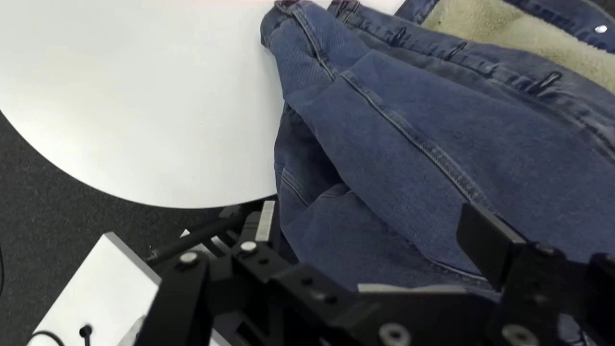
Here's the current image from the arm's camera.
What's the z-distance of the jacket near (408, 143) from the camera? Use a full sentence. The jacket near (408, 143) sits 12.8 in from the camera.
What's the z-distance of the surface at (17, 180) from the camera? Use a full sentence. The surface at (17, 180) sits 66.8 in from the camera.
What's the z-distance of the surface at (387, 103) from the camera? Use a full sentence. The surface at (387, 103) sits 14.9 in from the camera.
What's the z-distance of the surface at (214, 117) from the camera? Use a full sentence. The surface at (214, 117) sits 25.5 in from the camera.
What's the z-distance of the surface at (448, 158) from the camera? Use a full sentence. The surface at (448, 158) sits 11.7 in from the camera.
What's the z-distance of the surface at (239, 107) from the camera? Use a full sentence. The surface at (239, 107) sits 25.0 in from the camera.
